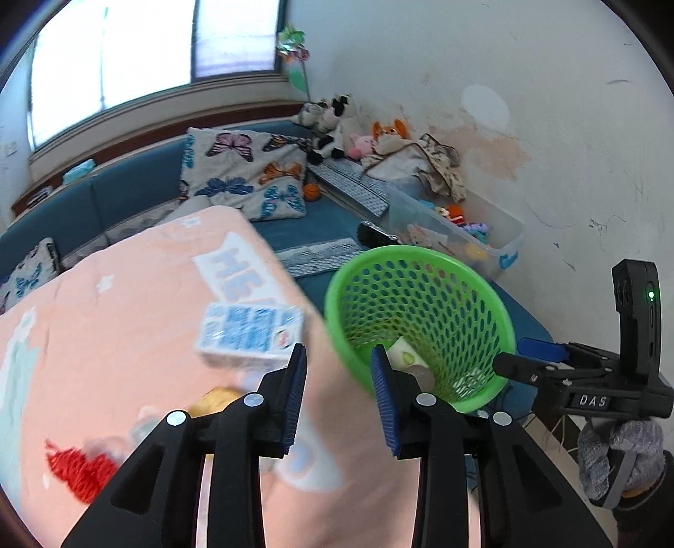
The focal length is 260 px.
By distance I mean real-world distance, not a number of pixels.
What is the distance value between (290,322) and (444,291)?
0.953 feet

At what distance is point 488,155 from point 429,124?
282 millimetres

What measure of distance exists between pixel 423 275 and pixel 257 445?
406mm

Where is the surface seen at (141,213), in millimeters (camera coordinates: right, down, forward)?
(-890, -338, 908)

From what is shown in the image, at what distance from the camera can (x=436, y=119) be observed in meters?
0.799

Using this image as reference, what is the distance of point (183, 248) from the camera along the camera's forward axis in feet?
1.287

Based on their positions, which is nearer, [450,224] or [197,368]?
[197,368]

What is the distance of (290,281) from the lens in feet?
1.171

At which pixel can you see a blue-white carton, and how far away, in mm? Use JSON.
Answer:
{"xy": [249, 333], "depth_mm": 241}

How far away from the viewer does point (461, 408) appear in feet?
0.738

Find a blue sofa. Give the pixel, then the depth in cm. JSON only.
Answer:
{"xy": [127, 198], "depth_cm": 83.4}

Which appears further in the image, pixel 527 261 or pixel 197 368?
pixel 527 261

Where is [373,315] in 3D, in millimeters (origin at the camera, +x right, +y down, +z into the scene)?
(71, 54, 479)

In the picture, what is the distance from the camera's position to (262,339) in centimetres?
23.8

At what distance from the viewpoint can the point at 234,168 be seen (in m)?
0.968

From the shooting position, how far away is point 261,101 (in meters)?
1.431

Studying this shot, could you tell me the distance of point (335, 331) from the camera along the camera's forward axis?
28.3cm

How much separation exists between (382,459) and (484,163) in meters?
0.923
